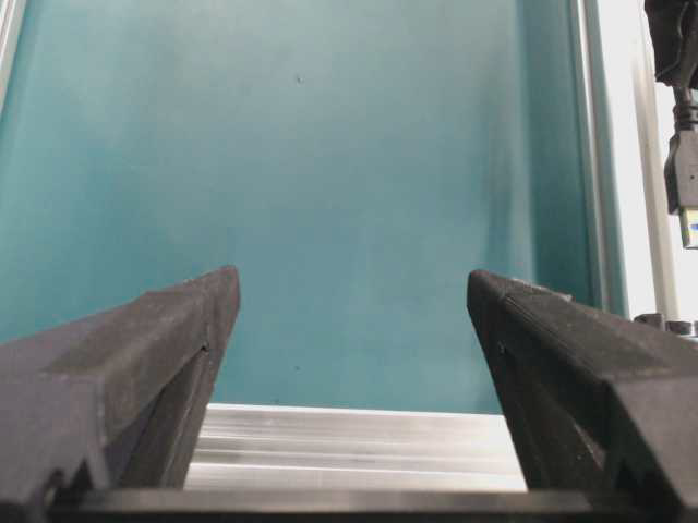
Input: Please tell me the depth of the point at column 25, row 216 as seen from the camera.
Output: 265 millimeters.
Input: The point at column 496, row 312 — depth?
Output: 140 millimeters.
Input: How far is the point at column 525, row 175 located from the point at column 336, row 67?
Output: 91 millimeters.
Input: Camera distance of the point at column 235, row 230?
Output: 269 millimeters.
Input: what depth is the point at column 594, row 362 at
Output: 99 millimeters.
